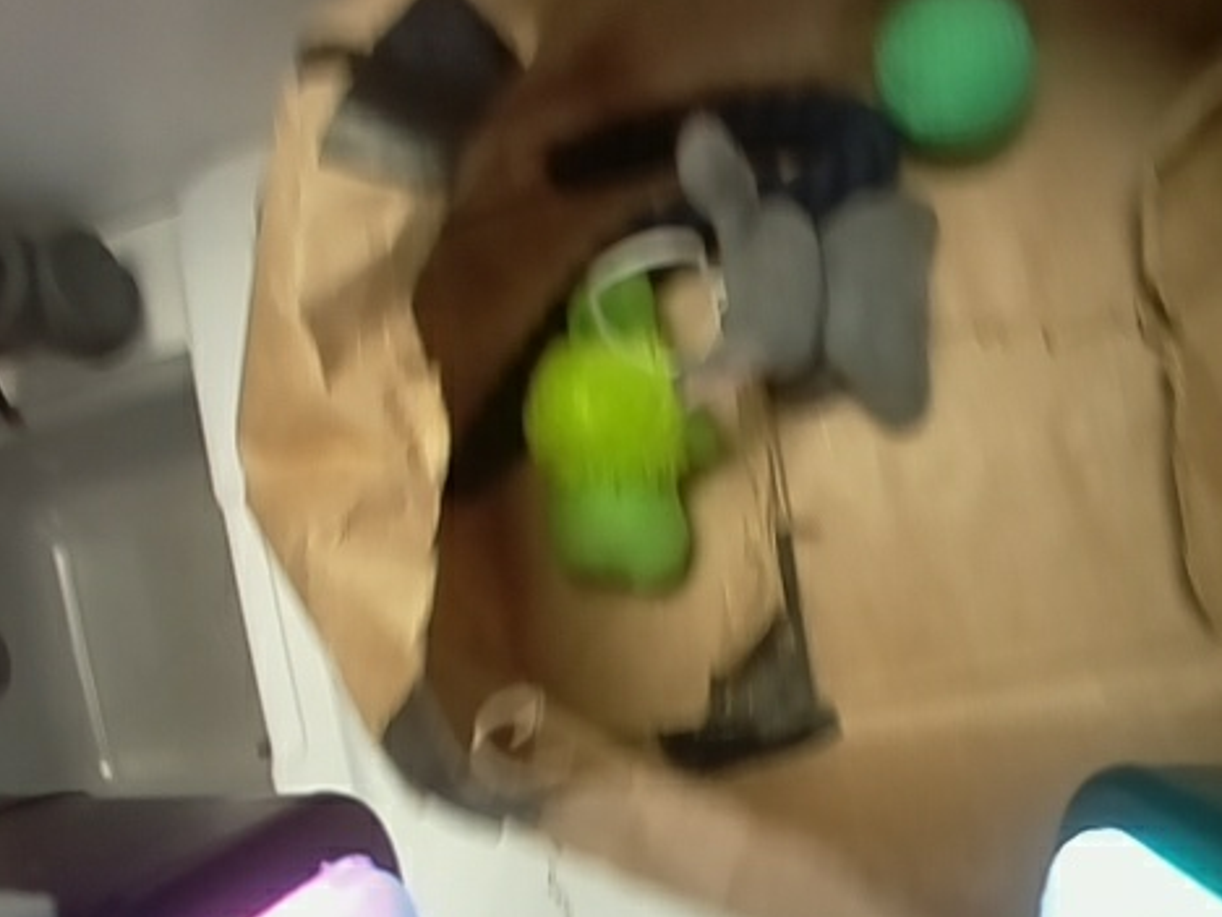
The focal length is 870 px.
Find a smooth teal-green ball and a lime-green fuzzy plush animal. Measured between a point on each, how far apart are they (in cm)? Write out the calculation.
Smooth teal-green ball: pixel (956, 64), depth ≈ 21.0 cm
Lime-green fuzzy plush animal: pixel (609, 445), depth ≈ 20.0 cm
Gap in the image plane ≈ 12.9 cm
Depth gap = 21.0 − 20.0 = 1.0 cm
Distance = √(gap in the image plane² + depth gap²) = √(12.9² + 1.0²) = 12.9 cm
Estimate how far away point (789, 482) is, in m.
0.23
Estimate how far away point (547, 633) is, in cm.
22.6
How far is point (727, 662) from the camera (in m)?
0.23
